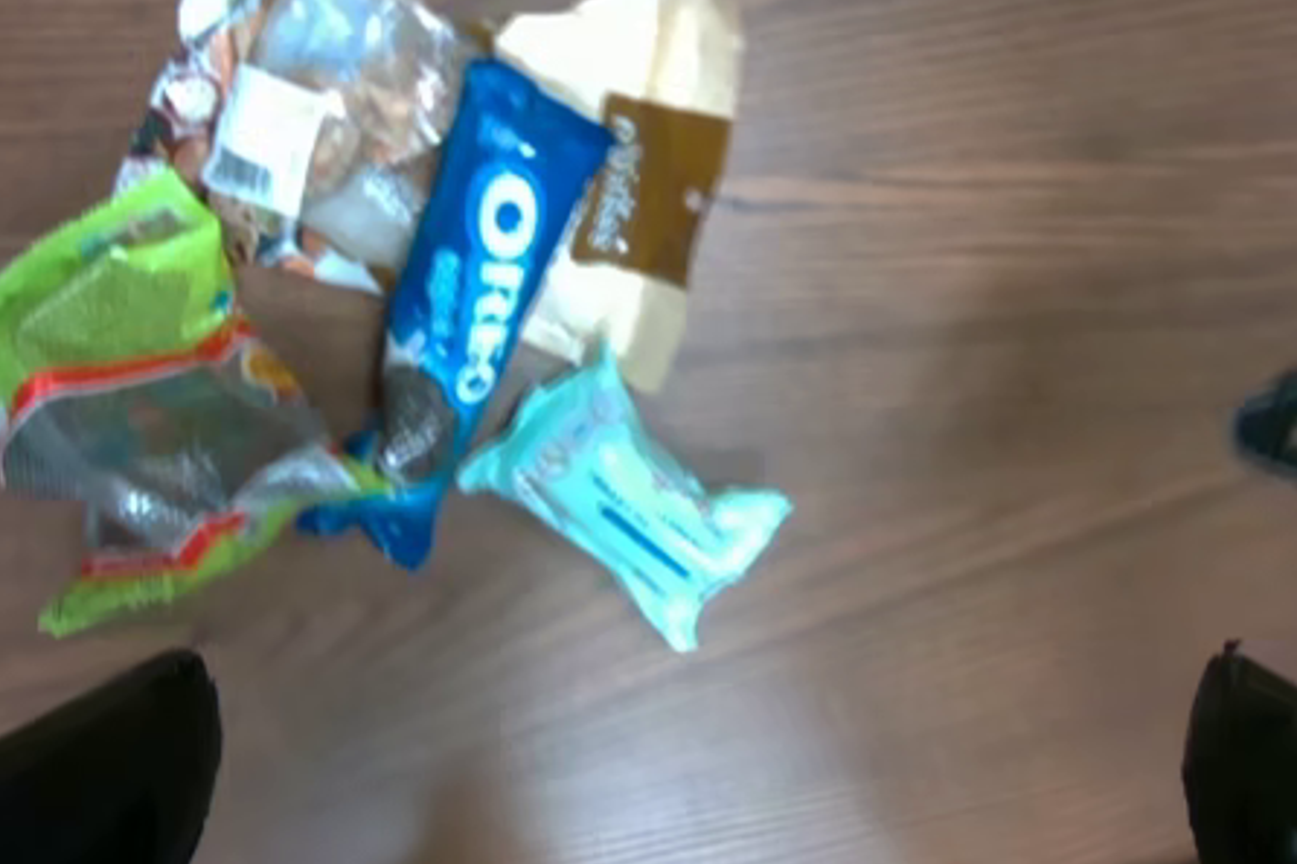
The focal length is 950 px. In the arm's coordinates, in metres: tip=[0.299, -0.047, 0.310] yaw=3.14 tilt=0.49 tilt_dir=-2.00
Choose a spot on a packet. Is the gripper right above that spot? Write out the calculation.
Packet: at (574, 464)
Where the gripper would land: (532, 447)
Offset right in the image ~ 0.016 m
Offset up in the image ~ -0.006 m
Image right, in the arm's axes = (cos(yaw), sin(yaw)) = (cos(3.14), sin(3.14)) = (-1.000, 0.002)
Image up, in the arm's axes = (-sin(yaw), cos(yaw)) = (-0.002, -1.000)
Move = offset right * image right + offset up * image up = 0.016 * (-1.000, 0.002) + (-0.006) * (-0.002, -1.000) = (-0.016, 0.006) m
New position = tip + move = (0.299, -0.047) + (-0.016, 0.006) = (0.283, -0.041) m
Length of the move = sqrt((-0.016)**2 + 0.006**2) = 0.017 m
Lined up (within 0.02 m)? 0.017 < 0.02, so yes
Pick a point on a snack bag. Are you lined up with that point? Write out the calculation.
Snack bag: at (94, 370)
Where the gripper would land: (532, 447)
Offset right in the image ~ -0.148 m
Offset up in the image ~ 0.030 m
Image right, in the arm's axes = (cos(yaw), sin(yaw)) = (cos(3.14), sin(3.14)) = (-1.000, 0.002)
Image up, in the arm's axes = (-sin(yaw), cos(yaw)) = (-0.002, -1.000)
Move = offset right * image right + offset up * image up = -0.148 * (-1.000, 0.002) + 0.030 * (-0.002, -1.000) = (0.148, -0.030) m
New position = tip + move = (0.299, -0.047) + (0.148, -0.030) = (0.447, -0.077) m
Length of the move = sqrt(0.148**2 + (-0.030)**2) = 0.151 m
Lined up (within 0.02 m)? 0.151 >= 0.02, so no
